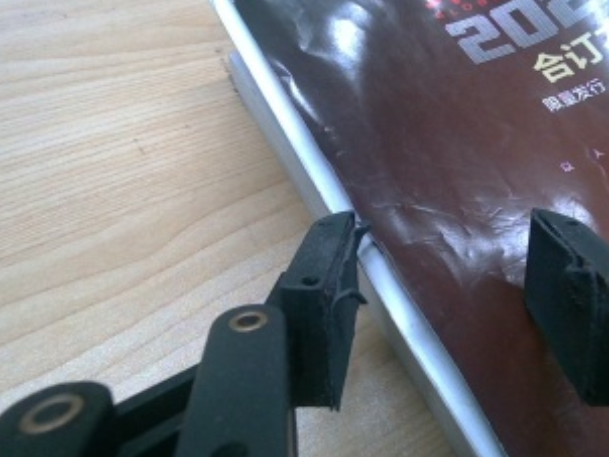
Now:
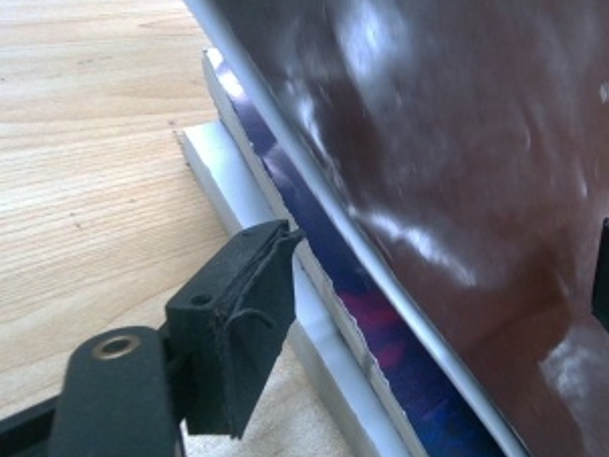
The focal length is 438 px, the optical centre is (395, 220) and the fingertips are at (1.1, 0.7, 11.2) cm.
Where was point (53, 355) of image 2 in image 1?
[130, 263]
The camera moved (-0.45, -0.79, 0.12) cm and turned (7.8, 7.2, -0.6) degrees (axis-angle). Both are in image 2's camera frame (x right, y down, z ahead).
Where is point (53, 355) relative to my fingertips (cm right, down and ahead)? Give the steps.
Match in image 1: (130, 263)
Lens distortion: small
With the camera's turn undone = (130, 263) rotated by (-7.8, -7.2, 0.6) degrees = (39, 328)
Shift in y = 328 − 355 = -27 px
Pixels from centre = 328 − 220 = 108 px
Depth = (focal length × move down − pixels from centre × move ahead) / shift = (438 × (-0.79) − 108 × 0.12) / (-27) = (-346.02 − 12.96) / (-27) = -358.98 / (-27) = 13.3 cm
Right of the camera ≈ -10.5 cm
Down from the camera ≈ 4.2 cm
From the fingertips = (right, down, depth) − fingertips = (-10.5, 4.2, 13.3) − (1.1, 0.7, 11.2) = (-11.6, 3.5, 2.1) cm
Between the fingers? no
